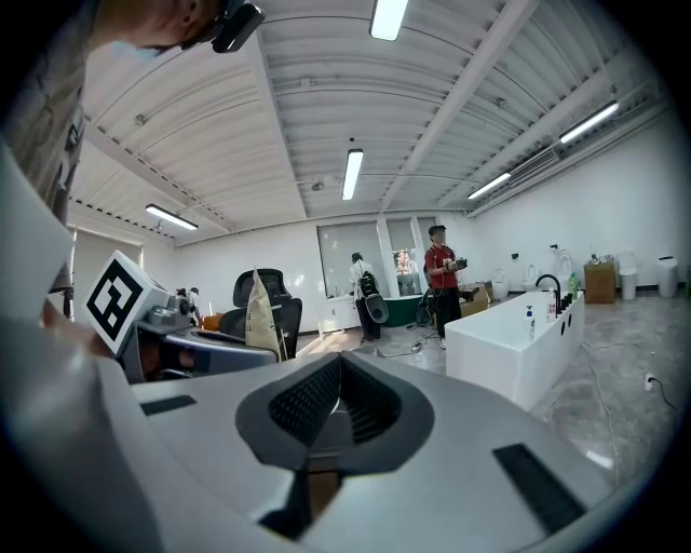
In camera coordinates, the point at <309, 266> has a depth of 3.70 m.
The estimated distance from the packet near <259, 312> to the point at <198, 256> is 4.86 m.
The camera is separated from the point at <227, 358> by 0.11 m.
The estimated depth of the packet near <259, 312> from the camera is 0.16 m.
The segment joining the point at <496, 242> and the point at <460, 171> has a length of 2.49 m.
